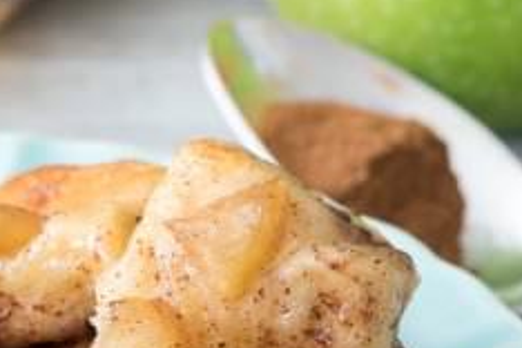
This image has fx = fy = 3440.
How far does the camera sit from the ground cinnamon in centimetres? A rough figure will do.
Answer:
about 57 cm
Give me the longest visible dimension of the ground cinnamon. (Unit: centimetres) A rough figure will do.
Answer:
about 4 cm
